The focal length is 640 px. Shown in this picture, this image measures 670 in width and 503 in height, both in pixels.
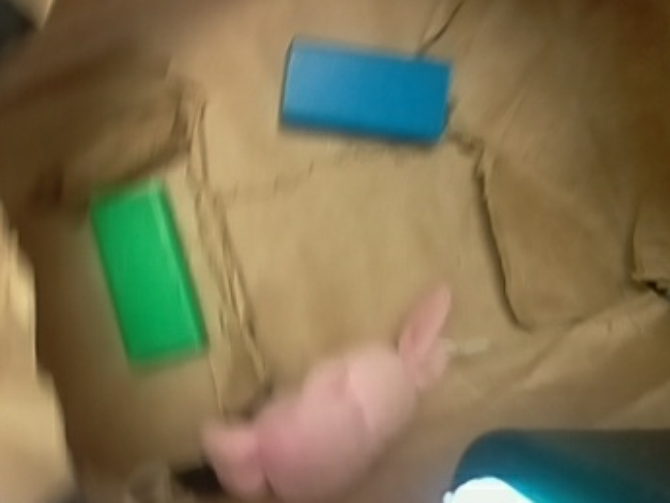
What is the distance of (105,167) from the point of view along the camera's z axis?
230 millimetres

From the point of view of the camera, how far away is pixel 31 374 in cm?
13.5

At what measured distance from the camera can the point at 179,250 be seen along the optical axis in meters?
0.238

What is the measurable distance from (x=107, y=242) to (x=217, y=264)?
0.146ft

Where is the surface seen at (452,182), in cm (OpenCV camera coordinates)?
(4.7, -2.8, 27.3)

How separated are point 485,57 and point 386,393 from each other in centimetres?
14.2

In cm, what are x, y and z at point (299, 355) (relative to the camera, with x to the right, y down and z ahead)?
(-1.4, 4.1, 25.8)

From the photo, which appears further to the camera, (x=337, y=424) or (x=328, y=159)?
(x=328, y=159)

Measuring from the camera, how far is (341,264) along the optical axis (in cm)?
26.3

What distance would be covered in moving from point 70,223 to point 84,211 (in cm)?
1.0

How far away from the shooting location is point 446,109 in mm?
257

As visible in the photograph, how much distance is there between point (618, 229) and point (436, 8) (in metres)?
0.116

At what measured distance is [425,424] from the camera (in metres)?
0.255

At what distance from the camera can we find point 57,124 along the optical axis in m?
0.239

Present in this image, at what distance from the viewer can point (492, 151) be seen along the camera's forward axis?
275 mm

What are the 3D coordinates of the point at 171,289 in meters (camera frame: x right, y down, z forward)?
(-0.059, 0.014, 0.231)

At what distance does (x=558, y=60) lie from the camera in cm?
27.9

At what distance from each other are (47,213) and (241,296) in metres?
0.084

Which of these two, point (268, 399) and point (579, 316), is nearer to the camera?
point (268, 399)

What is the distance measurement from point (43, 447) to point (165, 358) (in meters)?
0.119
